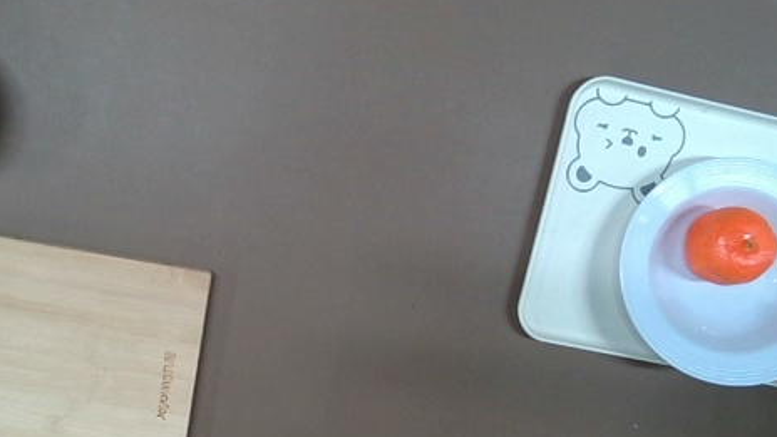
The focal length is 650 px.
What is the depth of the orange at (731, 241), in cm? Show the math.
Actual size ≈ 7.5 cm
Edge pixels: (731, 206), (731, 285)
Apparent size = 285 - 206 = 79 px
Depth = focal length * actual size / apparent size = 650 * 7.5 / 79 = 61.7 cm
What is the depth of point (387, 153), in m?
0.629
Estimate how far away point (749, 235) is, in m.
0.595
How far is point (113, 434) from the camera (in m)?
0.644
